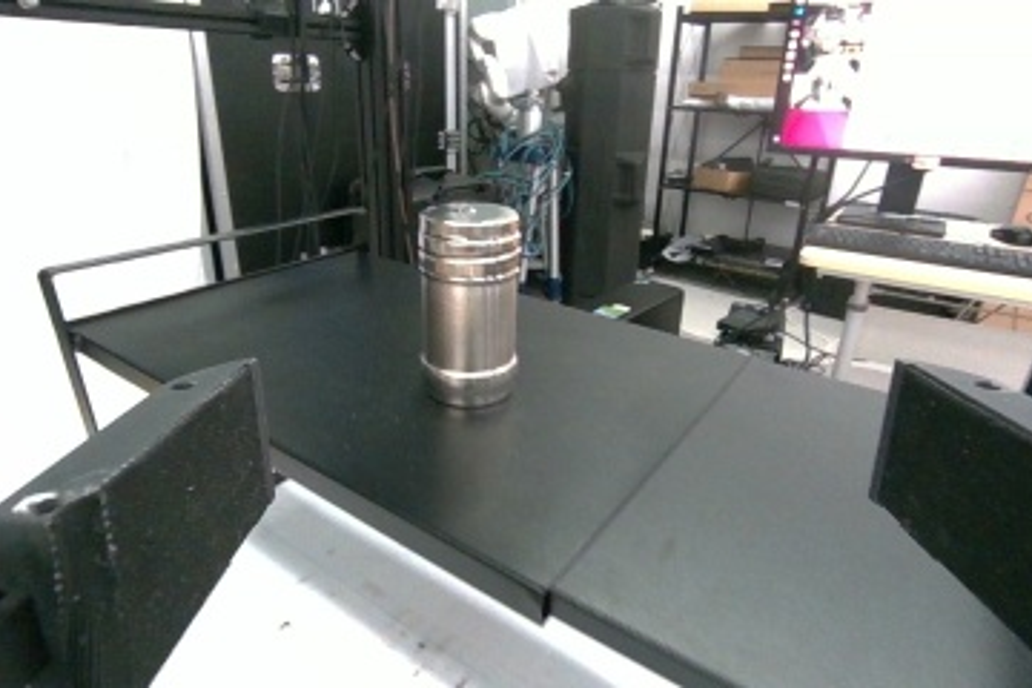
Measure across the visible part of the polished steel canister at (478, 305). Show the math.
True size ≈ 3.7 cm
Endpoints: (422, 305), (514, 305)
Apparent size = 514 - 422 = 92 px
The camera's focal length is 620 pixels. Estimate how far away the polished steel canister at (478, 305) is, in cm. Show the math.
Depth = focal length × true size / apparent size = 620 × 3.7 / 92 = 24.9 cm
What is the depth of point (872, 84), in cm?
133.7
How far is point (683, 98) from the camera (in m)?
3.01
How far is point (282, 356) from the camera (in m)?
0.30
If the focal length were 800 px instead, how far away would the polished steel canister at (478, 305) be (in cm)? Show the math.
Depth = focal length × true size / apparent size = 800 × 3.7 / 92 = 32.2 cm
